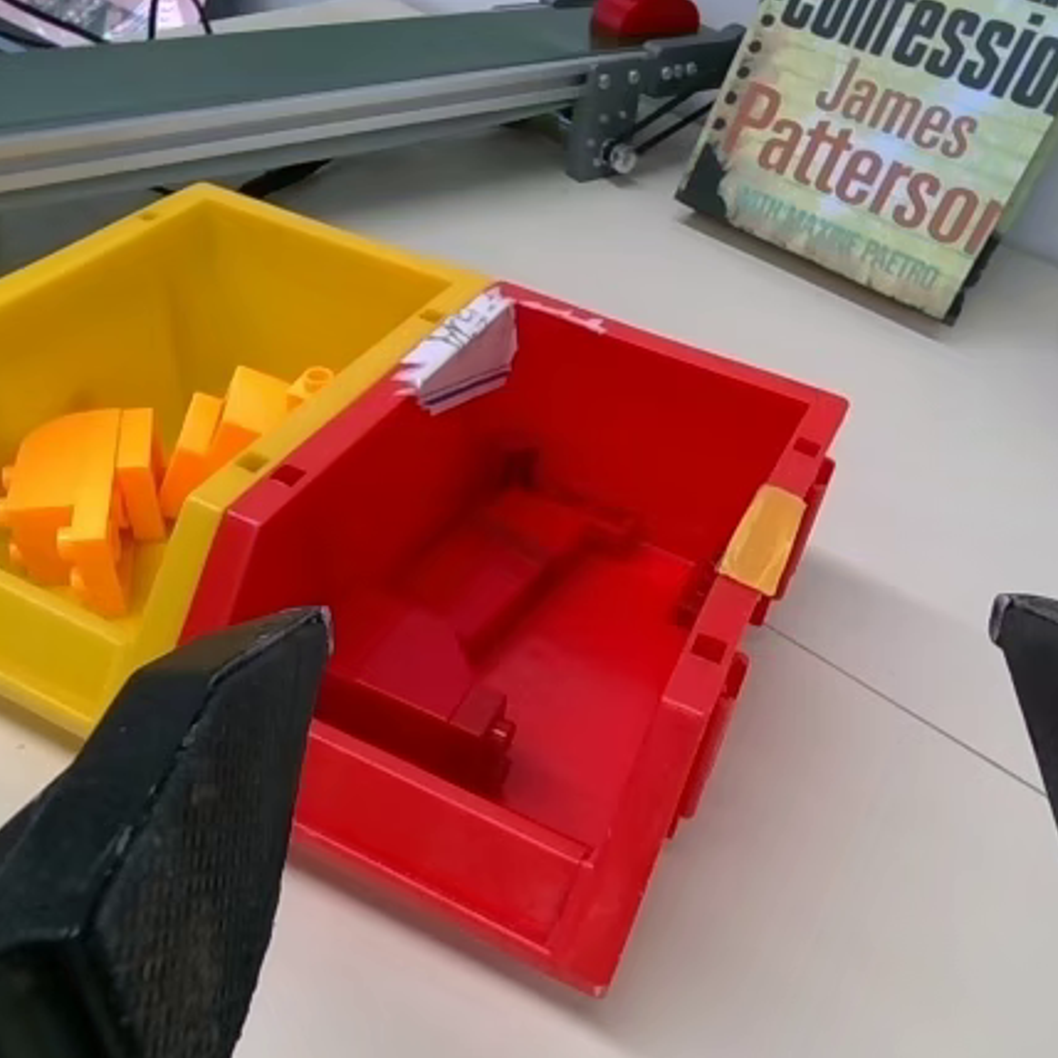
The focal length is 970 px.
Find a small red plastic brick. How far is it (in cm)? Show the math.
Pixel: (646, 3)
Endpoints: (601, 0), (688, 0)
Apparent span = 688 - 601 = 87 px
Actual span ≈ 5.6 cm
Depth = focal length × actual span / apparent span = 970 × 5.6 / 87 = 62.4 cm
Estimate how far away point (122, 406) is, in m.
0.335
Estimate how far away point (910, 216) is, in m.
0.503
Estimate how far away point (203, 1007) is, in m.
0.070
